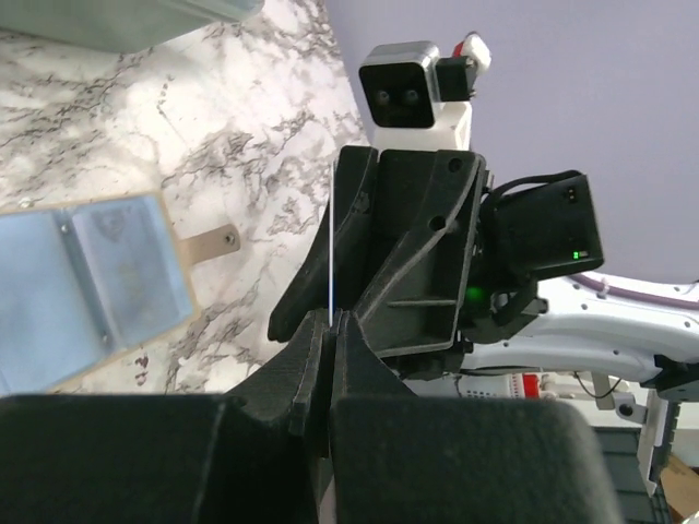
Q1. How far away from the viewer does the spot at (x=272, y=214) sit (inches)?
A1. 17.6 inches

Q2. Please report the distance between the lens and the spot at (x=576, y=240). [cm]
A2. 25.9 centimetres

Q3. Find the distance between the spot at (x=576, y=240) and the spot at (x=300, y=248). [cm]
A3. 29.8 centimetres

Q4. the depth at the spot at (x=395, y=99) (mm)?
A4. 241 millimetres

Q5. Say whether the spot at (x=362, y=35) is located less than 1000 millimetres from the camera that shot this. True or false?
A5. true

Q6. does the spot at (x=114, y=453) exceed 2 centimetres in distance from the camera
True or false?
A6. true

